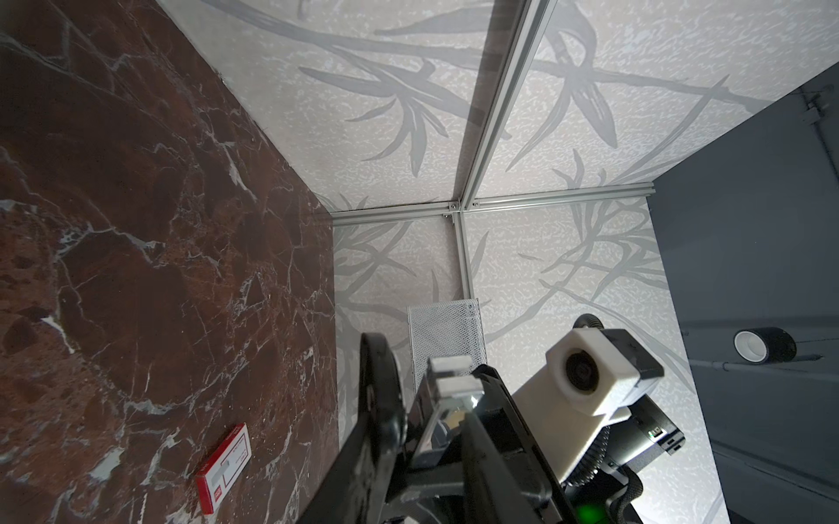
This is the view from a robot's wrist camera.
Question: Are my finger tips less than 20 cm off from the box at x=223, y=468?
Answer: no

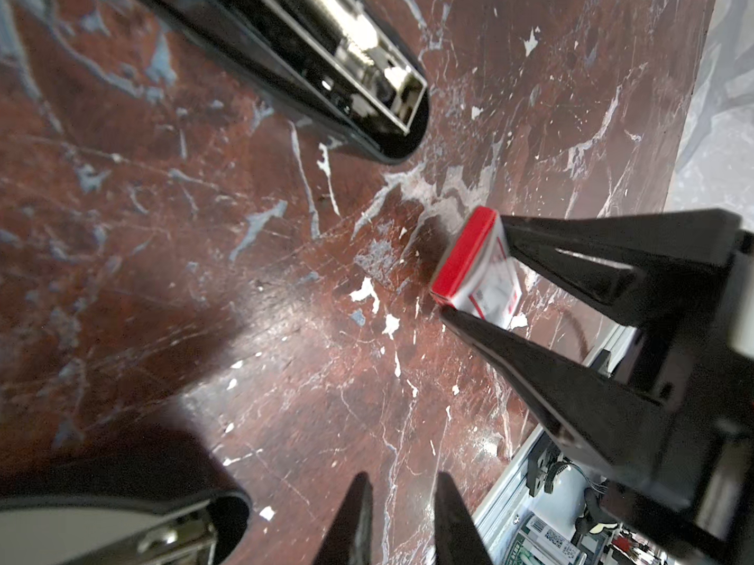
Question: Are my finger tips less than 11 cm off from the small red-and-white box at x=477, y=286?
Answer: yes

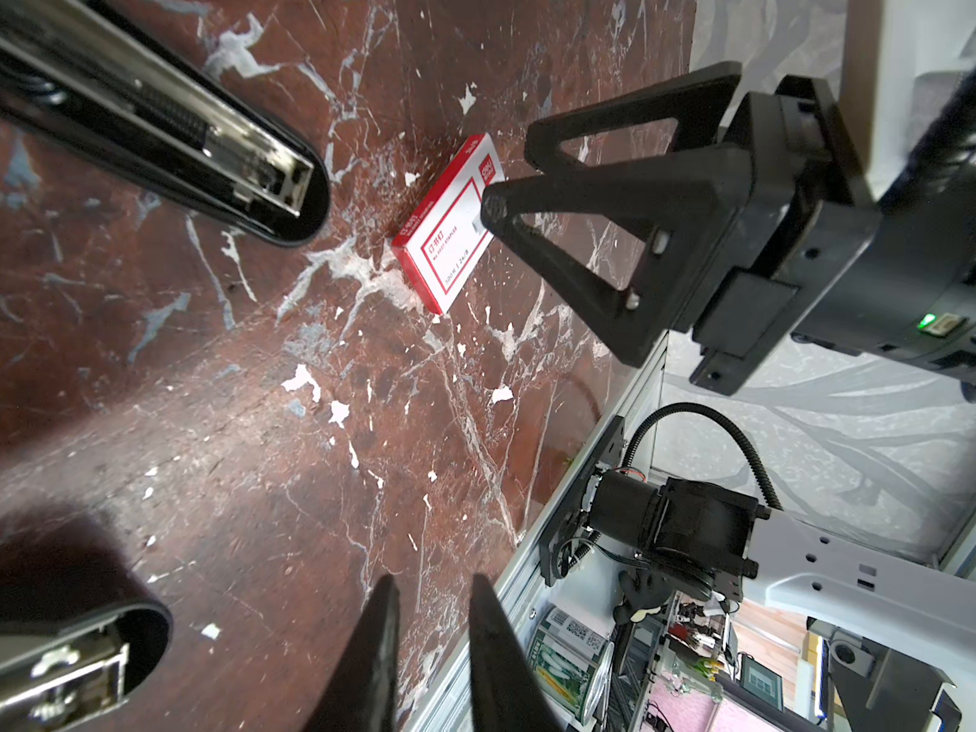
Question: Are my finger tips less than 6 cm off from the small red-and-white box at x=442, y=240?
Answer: no

